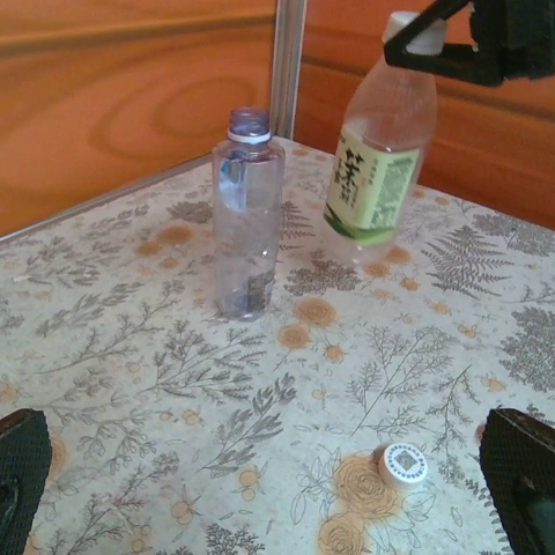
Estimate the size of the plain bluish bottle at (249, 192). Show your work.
Actual span ≈ 17.9 cm
Endpoints: (249, 108), (249, 318)
Span in the image = 318 - 108 = 210 px
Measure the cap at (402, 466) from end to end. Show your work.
Actual span ≈ 3.1 cm
Endpoints: (378, 466), (427, 466)
Span in the image = 427 - 378 = 49 px
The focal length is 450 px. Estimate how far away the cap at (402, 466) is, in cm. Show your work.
Distance from the camera = focal length * actual span / span in the image = 450 * 3.1 / 49 = 28.5 cm
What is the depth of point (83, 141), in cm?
57.8
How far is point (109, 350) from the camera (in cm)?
37.9
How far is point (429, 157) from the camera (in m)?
0.690
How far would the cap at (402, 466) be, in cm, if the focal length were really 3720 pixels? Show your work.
Distance from the camera = focal length * actual span / span in the image = 3720 * 3.1 / 49 = 235.3 cm
